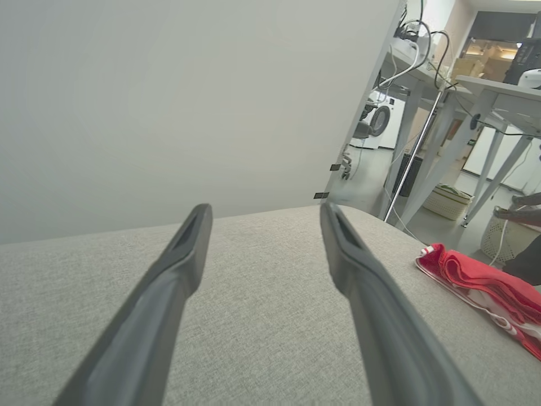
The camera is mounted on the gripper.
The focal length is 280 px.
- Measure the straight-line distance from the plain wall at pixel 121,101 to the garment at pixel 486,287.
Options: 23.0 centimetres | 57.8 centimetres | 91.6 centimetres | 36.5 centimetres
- 57.8 centimetres
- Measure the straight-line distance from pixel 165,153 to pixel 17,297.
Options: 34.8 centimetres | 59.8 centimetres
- 34.8 centimetres
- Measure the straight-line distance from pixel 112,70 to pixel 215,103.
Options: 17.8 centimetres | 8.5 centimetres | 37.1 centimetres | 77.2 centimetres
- 17.8 centimetres
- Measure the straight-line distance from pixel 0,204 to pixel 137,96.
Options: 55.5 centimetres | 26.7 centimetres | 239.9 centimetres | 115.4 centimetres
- 26.7 centimetres
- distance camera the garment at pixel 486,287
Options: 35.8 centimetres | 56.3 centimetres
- 35.8 centimetres
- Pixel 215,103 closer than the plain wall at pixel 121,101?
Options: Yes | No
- No
